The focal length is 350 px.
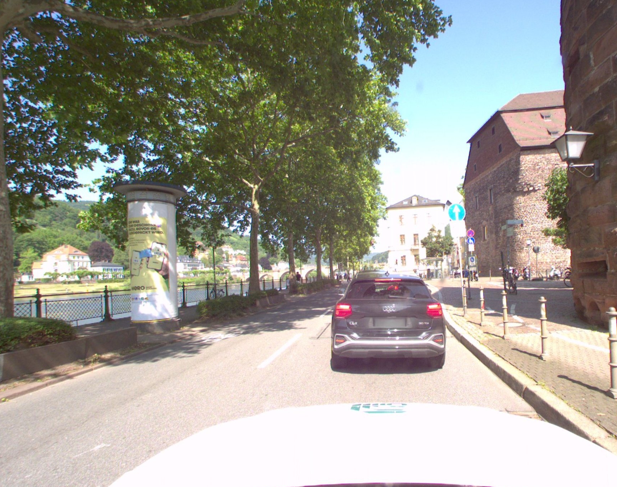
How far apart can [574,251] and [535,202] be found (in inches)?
1345

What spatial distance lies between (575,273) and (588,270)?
0.28 metres

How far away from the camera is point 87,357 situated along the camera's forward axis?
7781 millimetres

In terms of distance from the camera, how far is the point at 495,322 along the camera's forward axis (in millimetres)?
7484

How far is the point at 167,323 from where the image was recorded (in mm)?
10977

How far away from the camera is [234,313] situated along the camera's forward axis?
14.6 metres

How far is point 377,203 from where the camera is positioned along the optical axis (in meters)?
39.3

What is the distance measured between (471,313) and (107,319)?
12.8 m

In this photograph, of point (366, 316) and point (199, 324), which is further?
point (199, 324)

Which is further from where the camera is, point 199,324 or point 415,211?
point 415,211

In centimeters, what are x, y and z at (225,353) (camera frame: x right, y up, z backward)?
(-160, -221, -729)

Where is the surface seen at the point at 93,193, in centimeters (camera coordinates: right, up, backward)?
(-1124, 256, -2167)

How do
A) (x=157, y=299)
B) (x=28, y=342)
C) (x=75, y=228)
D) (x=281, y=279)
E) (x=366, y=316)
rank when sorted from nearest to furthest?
(x=366, y=316) → (x=28, y=342) → (x=157, y=299) → (x=75, y=228) → (x=281, y=279)

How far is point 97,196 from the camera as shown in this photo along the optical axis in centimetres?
2168

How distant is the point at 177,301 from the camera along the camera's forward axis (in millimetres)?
11600

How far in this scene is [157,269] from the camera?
11.0 metres

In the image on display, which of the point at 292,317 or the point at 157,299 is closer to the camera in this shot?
the point at 157,299

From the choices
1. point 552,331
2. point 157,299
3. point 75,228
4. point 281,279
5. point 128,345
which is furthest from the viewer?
point 281,279

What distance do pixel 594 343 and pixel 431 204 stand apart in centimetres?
6413

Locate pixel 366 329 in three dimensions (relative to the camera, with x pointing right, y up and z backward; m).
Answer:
(0.85, -1.22, -4.80)

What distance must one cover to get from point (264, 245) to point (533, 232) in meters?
30.0

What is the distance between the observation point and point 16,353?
6.43 meters

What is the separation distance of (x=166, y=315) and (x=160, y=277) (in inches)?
44.3
